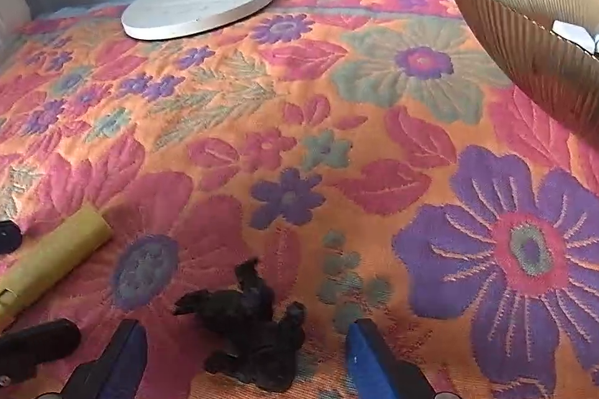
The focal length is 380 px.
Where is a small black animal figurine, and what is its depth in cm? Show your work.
Pixel: (248, 333)
Opposite edges: (205, 360), (301, 304)
Size in the image = sqrt((301 - 205)**2 + (360 - 304)**2) = 111 px
True size ~ 3.9 cm
Depth = focal length * true size / size in the image = 380 * 3.9 / 111 = 13.4 cm
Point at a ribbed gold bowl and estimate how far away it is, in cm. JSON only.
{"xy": [550, 78], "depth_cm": 11.5}
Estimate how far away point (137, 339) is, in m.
0.108
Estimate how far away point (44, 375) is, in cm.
13.5
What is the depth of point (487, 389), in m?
0.099
